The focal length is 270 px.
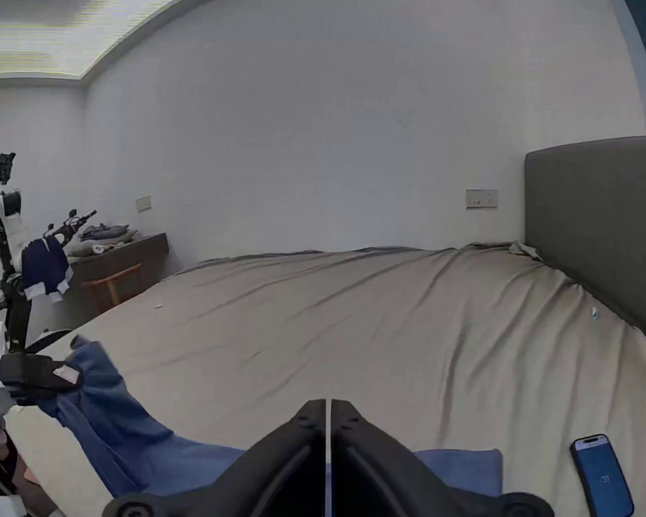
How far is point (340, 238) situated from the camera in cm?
149.6

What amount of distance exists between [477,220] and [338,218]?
2.403 ft

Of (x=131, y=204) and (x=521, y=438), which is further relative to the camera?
(x=131, y=204)

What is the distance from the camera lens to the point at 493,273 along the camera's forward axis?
0.90m

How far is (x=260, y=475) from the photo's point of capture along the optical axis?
0.06 meters

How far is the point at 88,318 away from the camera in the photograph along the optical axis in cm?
142.2

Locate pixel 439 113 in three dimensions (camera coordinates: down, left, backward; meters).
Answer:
(-0.738, -0.568, -1.183)

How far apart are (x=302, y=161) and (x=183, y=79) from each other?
104.7 cm

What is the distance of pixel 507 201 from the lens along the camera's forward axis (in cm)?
120.5

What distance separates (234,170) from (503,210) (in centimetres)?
150.5

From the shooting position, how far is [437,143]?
1231mm

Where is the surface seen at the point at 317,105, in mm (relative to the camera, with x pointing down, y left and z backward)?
(-813, 33, -1322)

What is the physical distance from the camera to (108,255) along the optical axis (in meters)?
1.30

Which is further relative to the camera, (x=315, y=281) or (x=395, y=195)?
(x=395, y=195)

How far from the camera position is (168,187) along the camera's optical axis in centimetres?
166.8

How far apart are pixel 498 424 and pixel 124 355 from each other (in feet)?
2.92

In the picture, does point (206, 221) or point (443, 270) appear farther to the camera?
point (206, 221)

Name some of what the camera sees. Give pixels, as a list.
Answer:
- grey headboard (641,245)
